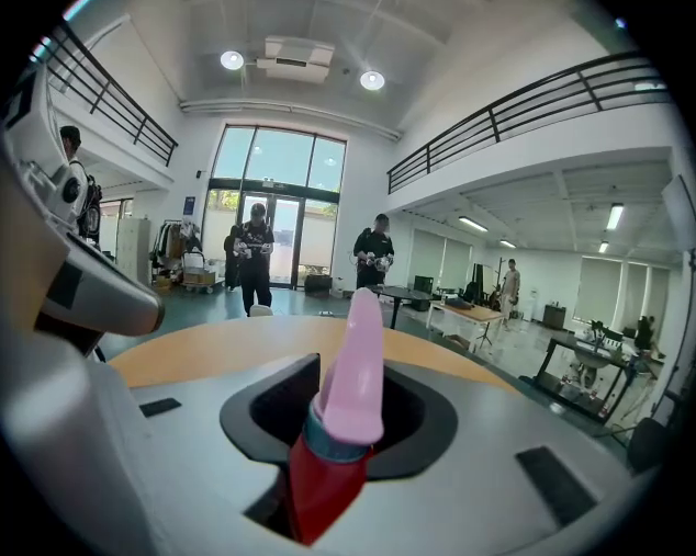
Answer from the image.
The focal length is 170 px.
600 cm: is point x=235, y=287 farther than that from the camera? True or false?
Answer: False.
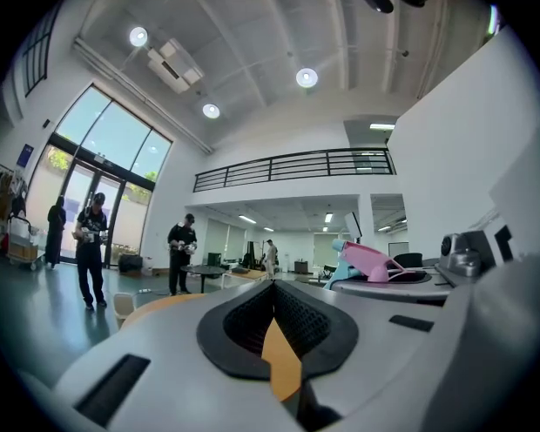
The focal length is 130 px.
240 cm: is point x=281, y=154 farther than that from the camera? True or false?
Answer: True.
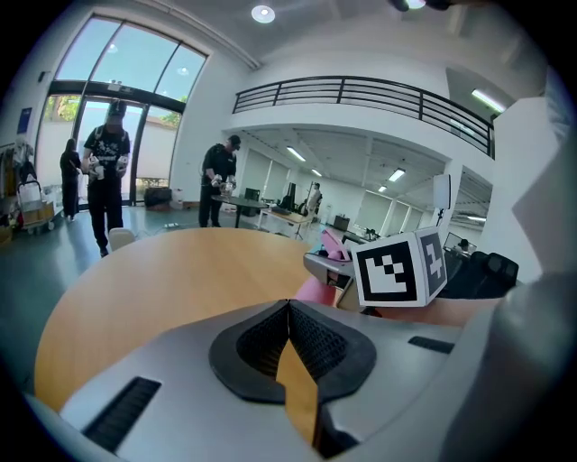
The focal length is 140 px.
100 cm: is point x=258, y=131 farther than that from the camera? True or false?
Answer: True.
